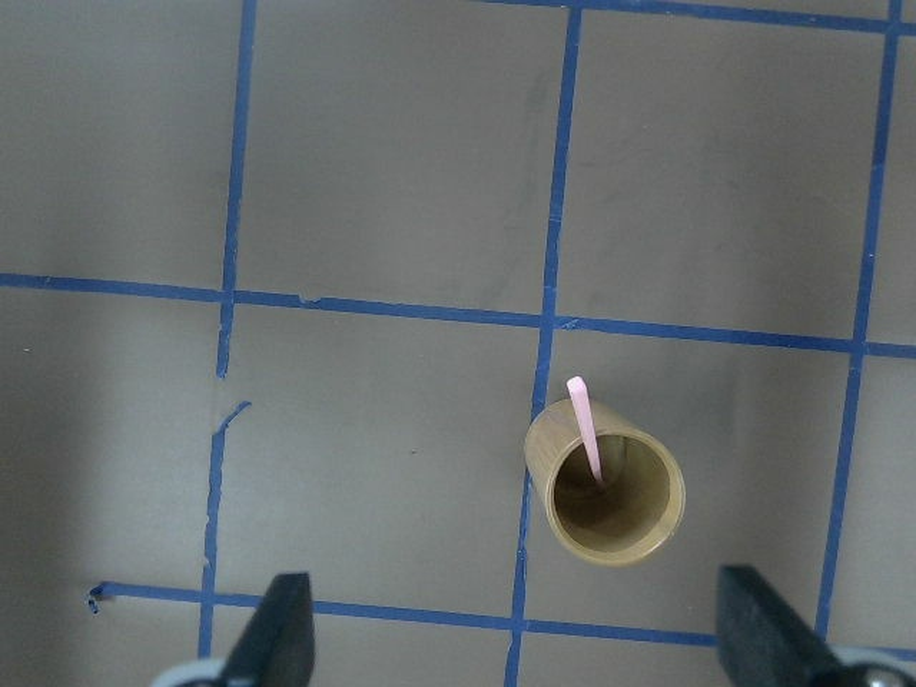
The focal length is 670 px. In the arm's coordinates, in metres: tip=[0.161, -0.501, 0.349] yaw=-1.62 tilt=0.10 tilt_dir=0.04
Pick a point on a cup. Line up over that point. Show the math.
Cup: at (611, 525)
Where the gripper would land: (483, 416)
Offset right in the image ≈ 0.080 m
Offset up in the image ≈ -0.064 m
Image right, in the arm's axes = (cos(yaw), sin(yaw)) = (cos(-1.62), sin(-1.62)) = (-0.049, -0.999)
Image up, in the arm's axes = (-sin(yaw), cos(yaw)) = (0.999, -0.049)
Move = offset right · image right + offset up · image up = 0.080 · (-0.049, -0.999) + (-0.064) · (0.999, -0.049) = (-0.068, -0.077) m
New position = tip + move = (0.161, -0.501) + (-0.068, -0.077) = (0.093, -0.578) m
Distance to move = √((-0.068)² + (-0.077)²) = 0.103 m
Lined up already (within 0.02 m)? 0.103 ≥ 0.02, so no
